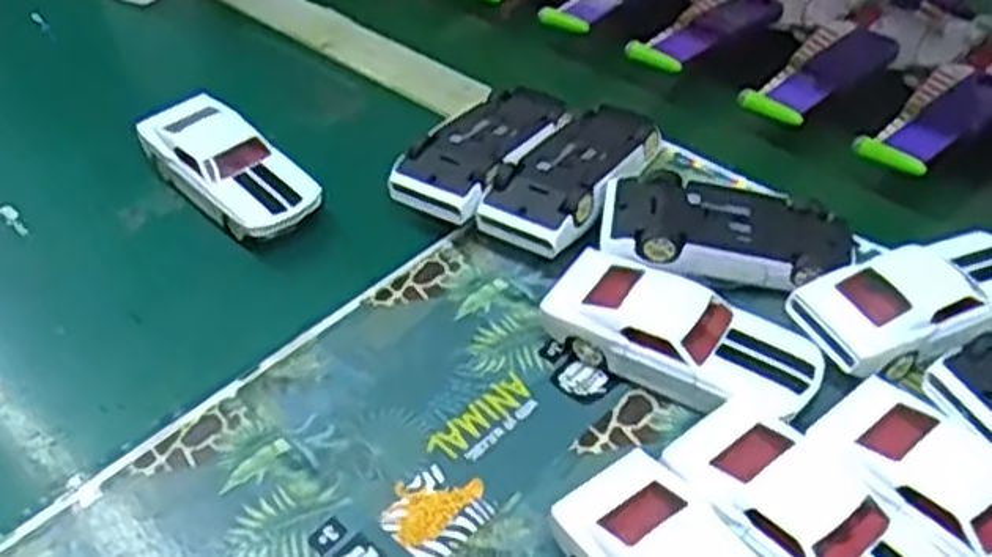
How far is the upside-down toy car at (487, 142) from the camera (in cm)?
59.4
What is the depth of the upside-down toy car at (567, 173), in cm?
57.2
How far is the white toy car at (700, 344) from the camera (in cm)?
48.1
